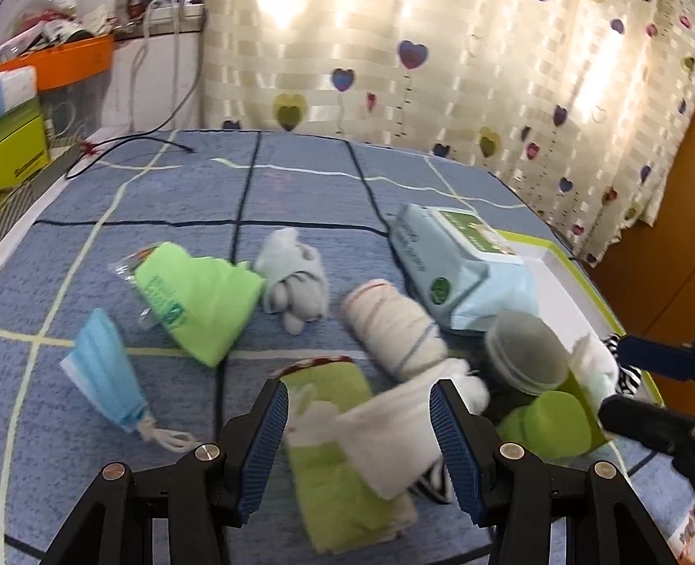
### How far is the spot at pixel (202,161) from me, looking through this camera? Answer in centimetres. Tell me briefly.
Roughly 42.7 cm.

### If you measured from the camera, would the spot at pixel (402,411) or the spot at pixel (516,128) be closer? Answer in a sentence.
It looks like the spot at pixel (402,411) is nearer.

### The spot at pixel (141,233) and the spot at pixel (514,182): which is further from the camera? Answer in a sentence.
My answer is the spot at pixel (514,182).

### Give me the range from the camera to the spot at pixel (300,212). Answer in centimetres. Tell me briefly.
Looks like 37.0 cm.

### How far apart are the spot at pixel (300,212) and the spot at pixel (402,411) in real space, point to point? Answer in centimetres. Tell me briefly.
Straight line: 26.9 cm.

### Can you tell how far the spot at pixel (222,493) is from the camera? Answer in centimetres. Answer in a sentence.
The camera is 6.5 cm from the spot at pixel (222,493).

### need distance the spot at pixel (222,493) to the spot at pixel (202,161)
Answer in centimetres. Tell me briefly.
Close to 46.3 cm.

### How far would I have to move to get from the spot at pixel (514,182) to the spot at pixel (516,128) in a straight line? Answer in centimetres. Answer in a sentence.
The distance is about 19.7 cm.

